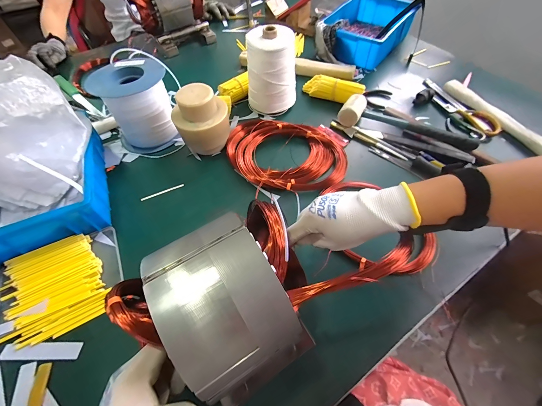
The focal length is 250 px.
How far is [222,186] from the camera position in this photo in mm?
506

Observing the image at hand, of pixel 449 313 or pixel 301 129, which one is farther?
pixel 449 313

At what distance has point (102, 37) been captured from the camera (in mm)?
1272

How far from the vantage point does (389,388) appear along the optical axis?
407mm

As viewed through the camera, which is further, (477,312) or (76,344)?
(477,312)

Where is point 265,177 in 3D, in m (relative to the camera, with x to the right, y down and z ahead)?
(-0.011, -0.050, 0.500)

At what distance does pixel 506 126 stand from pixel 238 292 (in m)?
0.72

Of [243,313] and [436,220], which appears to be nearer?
[243,313]

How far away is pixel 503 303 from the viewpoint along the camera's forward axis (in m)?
1.03

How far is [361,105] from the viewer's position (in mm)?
587

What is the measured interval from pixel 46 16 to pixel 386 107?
50.35 inches

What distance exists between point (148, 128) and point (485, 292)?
4.581ft

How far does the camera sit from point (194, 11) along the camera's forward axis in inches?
32.71

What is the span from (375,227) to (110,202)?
1.612 ft

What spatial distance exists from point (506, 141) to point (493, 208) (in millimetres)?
443

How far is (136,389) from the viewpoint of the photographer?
0.694 feet

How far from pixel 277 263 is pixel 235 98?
0.53 meters

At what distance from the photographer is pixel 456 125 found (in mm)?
611

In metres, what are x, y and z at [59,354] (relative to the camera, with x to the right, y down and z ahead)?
(-0.297, 0.213, 0.354)

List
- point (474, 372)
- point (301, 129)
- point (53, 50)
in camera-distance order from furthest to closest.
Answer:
1. point (474, 372)
2. point (53, 50)
3. point (301, 129)

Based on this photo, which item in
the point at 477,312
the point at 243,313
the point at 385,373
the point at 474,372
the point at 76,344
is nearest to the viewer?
the point at 243,313

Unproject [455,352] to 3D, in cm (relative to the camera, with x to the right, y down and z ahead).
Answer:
(74.2, 60.1, 101.3)

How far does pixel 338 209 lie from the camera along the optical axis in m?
0.29
